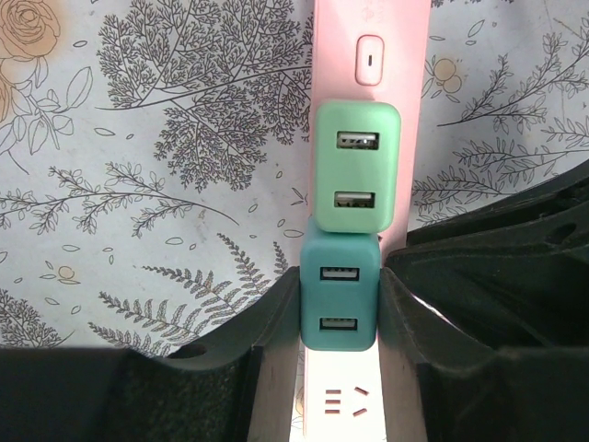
<question>Using top-left origin pixel coordinates, which of the empty socket or the teal USB plug near column 340, row 295 has the maximum vertical coordinate?
1: the empty socket
2: the teal USB plug</question>
<answer>1</answer>
<question>Does the teal USB plug near column 340, row 295 fail to be farther from the camera than the empty socket?
1: no
2: yes</question>
<answer>2</answer>
<question>Stretching a string straight from the camera to each, which of the light green USB plug near column 355, row 166 or the empty socket needs less string?
1: the light green USB plug
2: the empty socket</question>
<answer>1</answer>
